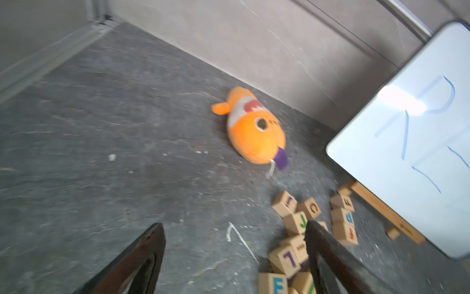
What's the straight-line gap from fingertip to the whiteboard @ (402, 146)?
A: 43.0cm
B: 69.9cm
C: 26.5cm
D: 16.3cm
A
